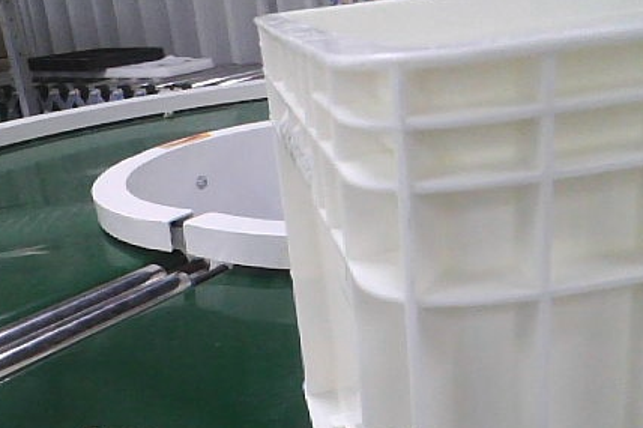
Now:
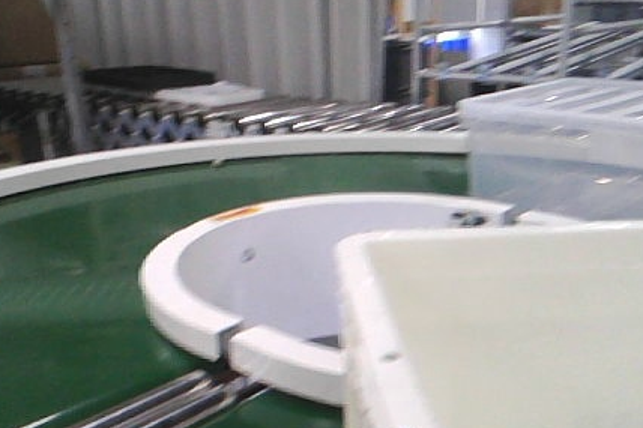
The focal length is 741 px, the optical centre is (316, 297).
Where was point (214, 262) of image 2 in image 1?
[167, 188]
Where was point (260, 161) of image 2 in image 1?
[210, 110]
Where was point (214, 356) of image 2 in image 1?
[168, 248]
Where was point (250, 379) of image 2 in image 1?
[206, 266]
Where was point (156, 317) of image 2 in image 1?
[108, 222]
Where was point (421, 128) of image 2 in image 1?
hidden
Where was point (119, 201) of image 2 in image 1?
[69, 152]
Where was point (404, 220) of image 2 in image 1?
hidden
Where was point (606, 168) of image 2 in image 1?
hidden
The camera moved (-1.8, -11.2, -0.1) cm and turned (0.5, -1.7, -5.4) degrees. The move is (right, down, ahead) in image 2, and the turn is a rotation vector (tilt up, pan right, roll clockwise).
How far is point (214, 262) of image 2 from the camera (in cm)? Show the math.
Same point in image 1: (167, 188)
Lens distortion: small
Without the rotation = (167, 188) rotated by (-0.5, 1.7, 5.4) degrees = (200, 183)
Disparity in y = 183 − 262 = -79 px
Pixels from centre = 183 − 297 = -114 px
Depth = (focal length × move down − pixels from centre × move ahead) / disparity = (741 × (-11.2) − (-114) × (-0.1)) / (-79) = (-8299.2 − 11.4) / (-79) = -8310.6 / (-79) = 105.2 cm
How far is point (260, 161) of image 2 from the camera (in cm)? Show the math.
Same point in image 1: (210, 110)
Lens distortion: small
Without the rotation = (210, 110) rotated by (-0.5, 1.7, 5.4) degrees = (250, 109)
Disparity in y = 109 − 161 = -52 px
Pixels from centre = 109 − 297 = -188 px
Depth = (focal length × move down − pixels from centre × move ahead) / disparity = (741 × (-11.2) − (-188) × (-0.1)) / (-52) = (-8299.2 − 18.8) / (-52) = -8318 / (-52) = 160.0 cm
